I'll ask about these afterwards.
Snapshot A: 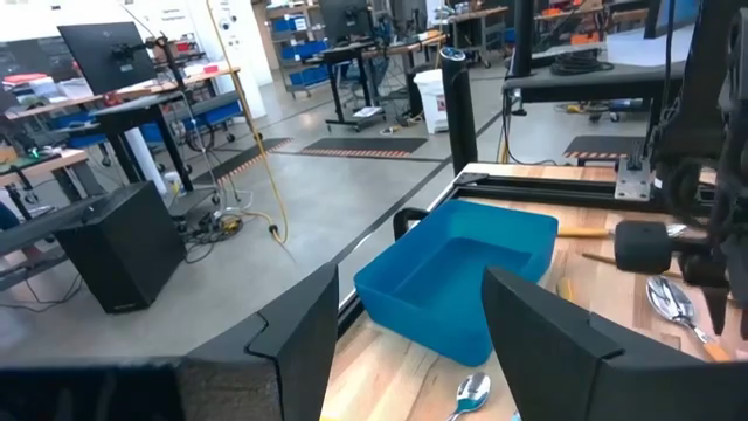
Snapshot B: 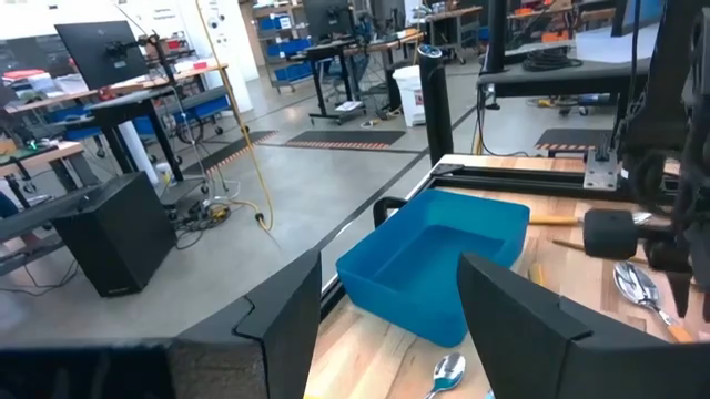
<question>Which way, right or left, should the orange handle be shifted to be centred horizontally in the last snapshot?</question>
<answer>Left.</answer>
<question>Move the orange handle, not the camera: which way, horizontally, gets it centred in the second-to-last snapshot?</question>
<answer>Left.</answer>
